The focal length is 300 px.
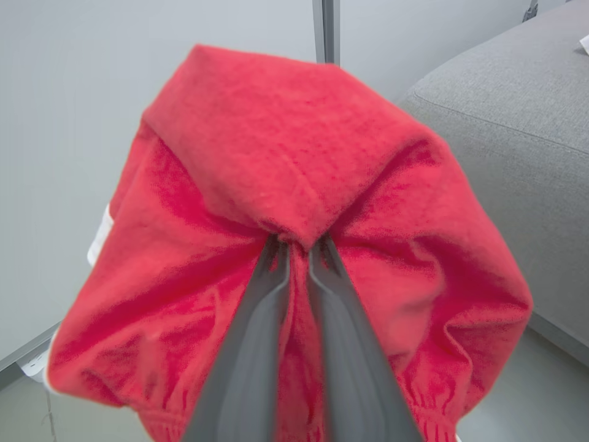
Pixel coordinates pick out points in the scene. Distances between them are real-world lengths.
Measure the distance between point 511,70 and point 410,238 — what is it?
17.13 inches

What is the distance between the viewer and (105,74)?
0.40m

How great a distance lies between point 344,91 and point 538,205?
34.4cm

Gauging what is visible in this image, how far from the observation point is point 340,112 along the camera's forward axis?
8.8 centimetres

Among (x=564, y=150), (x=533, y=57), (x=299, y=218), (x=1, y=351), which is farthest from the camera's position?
(x=1, y=351)

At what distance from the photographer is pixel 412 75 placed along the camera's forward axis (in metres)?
0.86

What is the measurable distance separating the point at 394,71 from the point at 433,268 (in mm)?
850

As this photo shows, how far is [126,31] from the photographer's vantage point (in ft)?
1.29

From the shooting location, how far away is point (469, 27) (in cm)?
91.6

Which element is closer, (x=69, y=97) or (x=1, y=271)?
(x=69, y=97)

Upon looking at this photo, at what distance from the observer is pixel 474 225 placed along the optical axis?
9.4cm

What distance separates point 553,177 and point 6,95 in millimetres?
634

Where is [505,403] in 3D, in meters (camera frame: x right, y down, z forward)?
(0.306, 0.266, 0.419)

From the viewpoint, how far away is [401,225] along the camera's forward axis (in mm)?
92

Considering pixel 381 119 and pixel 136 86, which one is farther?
pixel 136 86

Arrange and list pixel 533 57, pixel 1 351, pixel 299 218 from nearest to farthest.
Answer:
pixel 299 218, pixel 533 57, pixel 1 351

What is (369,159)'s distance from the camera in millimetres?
87

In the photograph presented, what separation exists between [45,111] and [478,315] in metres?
0.51

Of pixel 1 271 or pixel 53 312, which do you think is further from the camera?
pixel 53 312

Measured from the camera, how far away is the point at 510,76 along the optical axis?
369 millimetres

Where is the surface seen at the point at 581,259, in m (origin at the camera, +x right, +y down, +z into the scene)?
(0.310, 0.042, 0.302)

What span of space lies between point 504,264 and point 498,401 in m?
0.47

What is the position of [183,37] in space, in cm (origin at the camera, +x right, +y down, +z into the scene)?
(-16.6, -27.5, 44.0)
